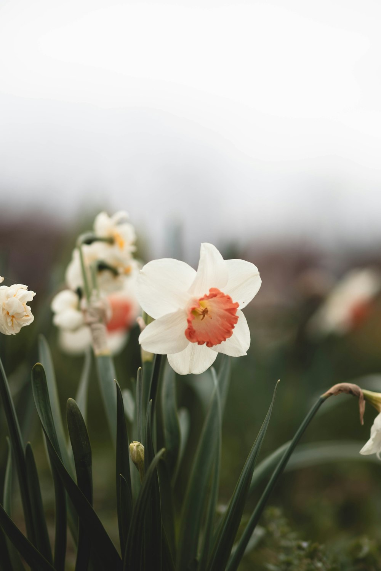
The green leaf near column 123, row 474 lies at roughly 40 cm from the camera.
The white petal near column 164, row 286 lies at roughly 38 cm from the camera.
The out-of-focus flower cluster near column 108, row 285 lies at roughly 54 cm from the camera.
